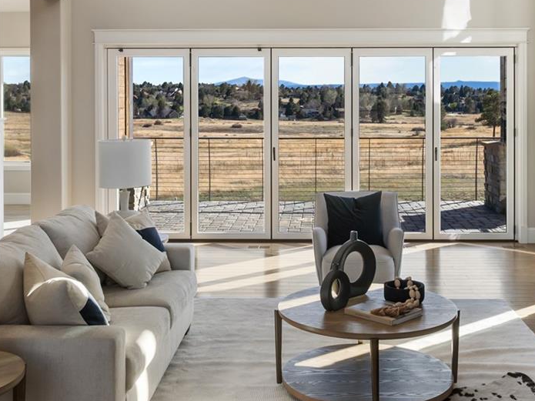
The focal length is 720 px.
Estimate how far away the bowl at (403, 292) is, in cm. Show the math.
Edges: (383, 291), (425, 290)
True size ≈ 27.3 cm
Apparent size = √((425 − 383)² + (291 − 290)²) = 42 px
Depth = focal length × true size / apparent size = 720 × 27.3 / 42 = 468.0 cm
